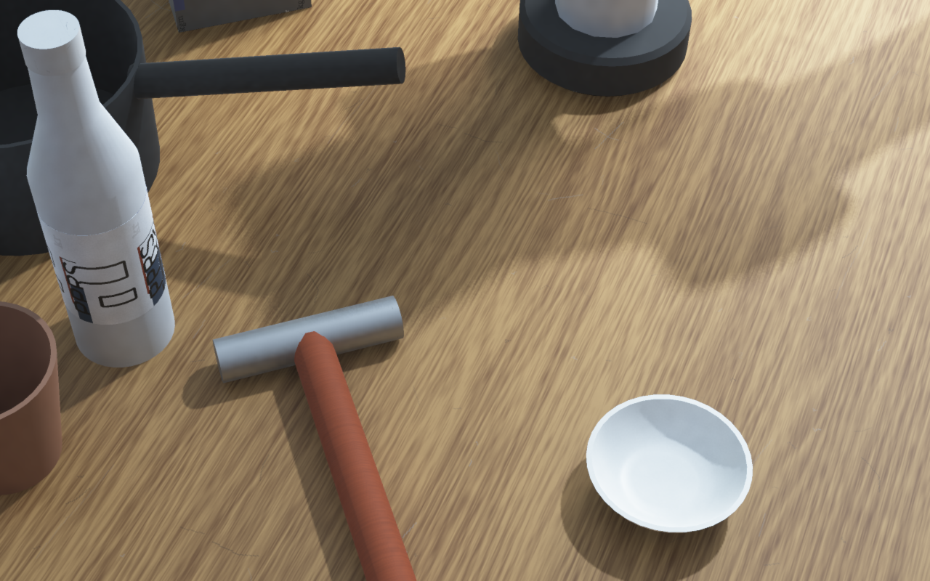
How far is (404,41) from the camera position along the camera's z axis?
3.538 feet

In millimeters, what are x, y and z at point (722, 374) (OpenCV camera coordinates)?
(154, 50, 880)

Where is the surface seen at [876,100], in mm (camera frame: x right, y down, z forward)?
(291, -134, 1042)

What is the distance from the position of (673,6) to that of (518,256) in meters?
0.241

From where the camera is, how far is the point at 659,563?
0.795 meters

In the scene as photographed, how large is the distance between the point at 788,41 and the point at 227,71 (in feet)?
1.407

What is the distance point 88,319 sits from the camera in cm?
84.7

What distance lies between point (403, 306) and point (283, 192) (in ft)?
0.420

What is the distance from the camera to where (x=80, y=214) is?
0.779m

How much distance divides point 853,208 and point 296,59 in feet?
1.237

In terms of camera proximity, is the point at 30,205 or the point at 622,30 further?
the point at 622,30

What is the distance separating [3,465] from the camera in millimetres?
790

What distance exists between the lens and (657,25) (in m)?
1.039

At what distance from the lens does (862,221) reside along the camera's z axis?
37.96 inches

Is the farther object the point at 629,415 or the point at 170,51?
the point at 170,51

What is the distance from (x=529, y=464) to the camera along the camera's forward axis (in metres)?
0.836

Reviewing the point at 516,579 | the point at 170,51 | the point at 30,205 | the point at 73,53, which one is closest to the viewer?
the point at 73,53

